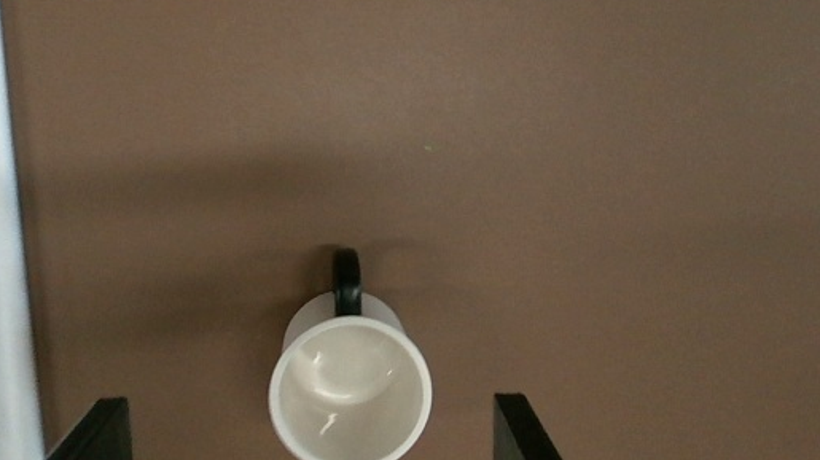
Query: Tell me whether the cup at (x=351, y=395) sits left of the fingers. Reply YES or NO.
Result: NO
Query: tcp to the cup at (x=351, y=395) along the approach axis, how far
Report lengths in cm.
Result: Still 25.8 centimeters.
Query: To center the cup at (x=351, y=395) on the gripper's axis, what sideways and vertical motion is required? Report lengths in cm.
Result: It's 1.2 centimeters right and 12.1 centimeters down.
